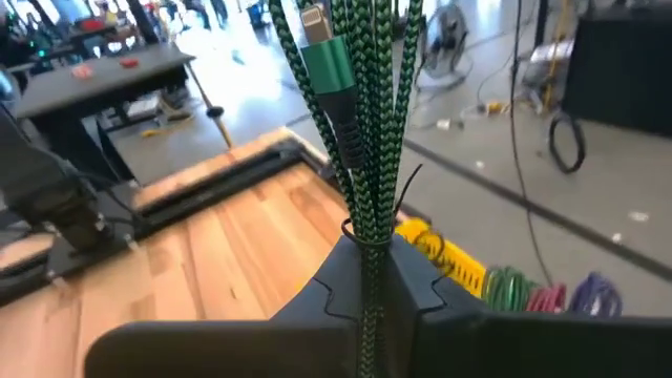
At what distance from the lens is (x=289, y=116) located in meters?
3.001

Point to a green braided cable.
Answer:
[366, 137]

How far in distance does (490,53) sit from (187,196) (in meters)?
3.391

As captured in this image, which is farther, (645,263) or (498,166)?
(498,166)

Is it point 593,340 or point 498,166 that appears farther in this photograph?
point 498,166

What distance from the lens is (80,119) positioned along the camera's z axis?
86.4 cm

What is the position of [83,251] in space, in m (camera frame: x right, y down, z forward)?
(-0.378, 0.092, 0.511)

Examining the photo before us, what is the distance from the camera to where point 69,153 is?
882 mm

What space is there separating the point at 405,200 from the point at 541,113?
3.773 ft

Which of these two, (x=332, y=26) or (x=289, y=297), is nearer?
(x=332, y=26)

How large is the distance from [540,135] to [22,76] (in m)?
4.742

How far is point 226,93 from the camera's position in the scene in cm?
386.5

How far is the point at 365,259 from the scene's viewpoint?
0.095 m

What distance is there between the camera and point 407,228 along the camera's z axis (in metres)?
0.369

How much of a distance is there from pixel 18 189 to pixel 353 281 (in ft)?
1.758

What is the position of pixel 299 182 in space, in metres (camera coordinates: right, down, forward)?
(-0.057, -0.015, 0.585)

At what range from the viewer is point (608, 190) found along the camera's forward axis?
153.7cm

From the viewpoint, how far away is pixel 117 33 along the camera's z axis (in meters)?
3.021
